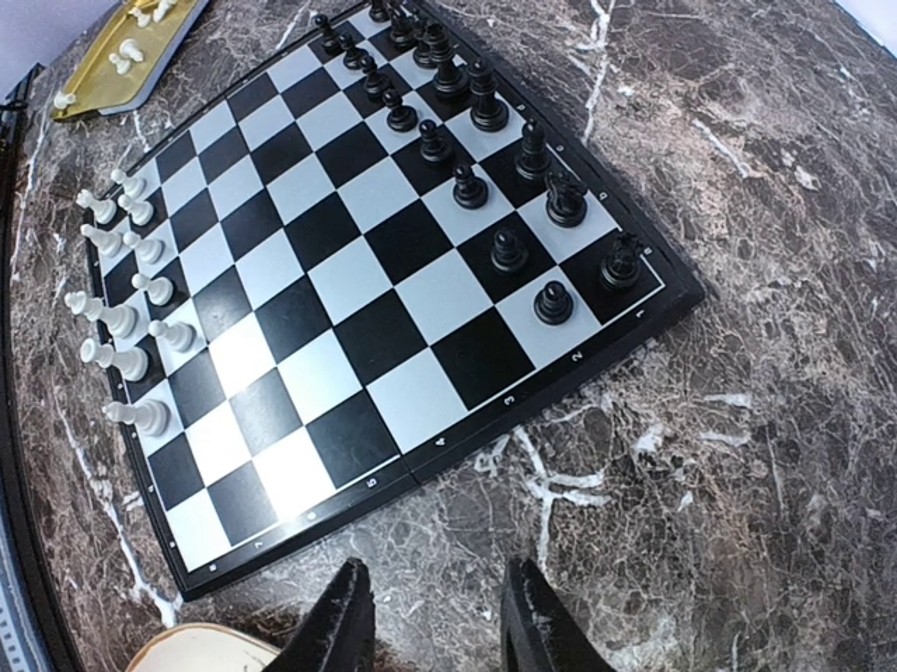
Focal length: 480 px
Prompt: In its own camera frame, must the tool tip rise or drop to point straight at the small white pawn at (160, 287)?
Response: Up

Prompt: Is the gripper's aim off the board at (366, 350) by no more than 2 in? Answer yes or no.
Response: Yes

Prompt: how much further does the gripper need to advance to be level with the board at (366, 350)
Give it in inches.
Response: ~4.7 in

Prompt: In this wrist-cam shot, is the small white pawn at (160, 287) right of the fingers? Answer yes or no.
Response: No

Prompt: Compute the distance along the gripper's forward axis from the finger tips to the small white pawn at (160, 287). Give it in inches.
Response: ~6.3 in

